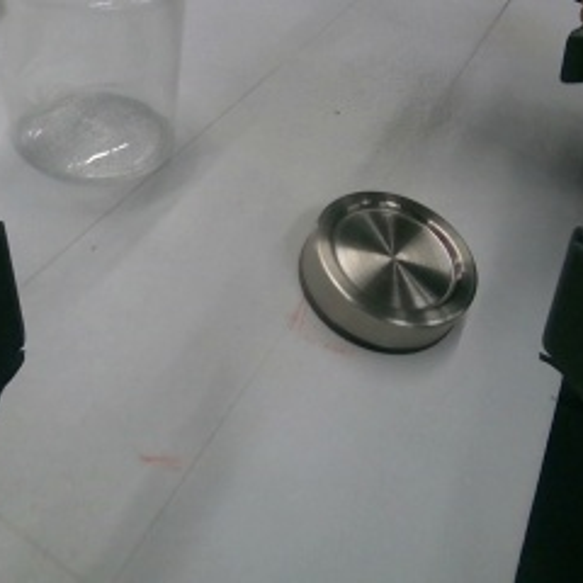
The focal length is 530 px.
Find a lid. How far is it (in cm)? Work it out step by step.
Pixel: (389, 265)
Edge pixels: (308, 233), (467, 313)
Apparent span = sqrt((467 - 308)^2 + (313 - 233)^2) = 178 px
True span ≈ 7.1 cm
Distance = focal length * true span / apparent span = 530 * 7.1 / 178 = 21.1 cm
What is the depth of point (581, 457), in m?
0.200
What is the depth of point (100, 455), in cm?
17.1
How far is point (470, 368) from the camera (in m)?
0.217
